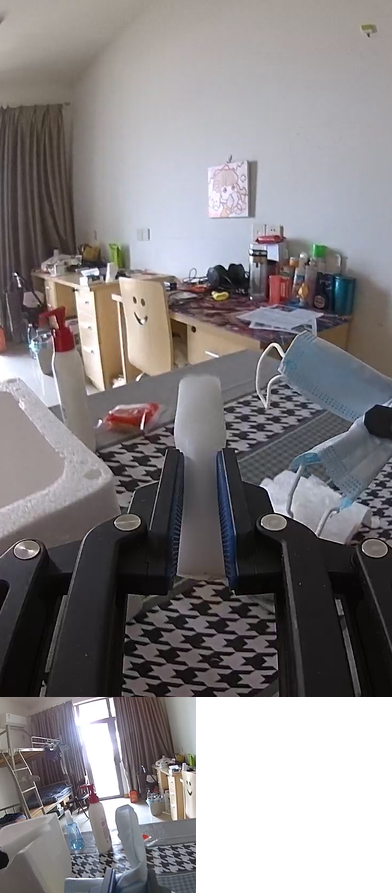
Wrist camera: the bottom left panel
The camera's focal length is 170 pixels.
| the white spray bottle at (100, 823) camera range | 0.4m |
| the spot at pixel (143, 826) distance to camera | 0.6m |
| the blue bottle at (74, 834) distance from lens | 0.5m |
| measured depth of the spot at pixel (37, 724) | 4.0m |
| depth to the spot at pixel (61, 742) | 3.9m |
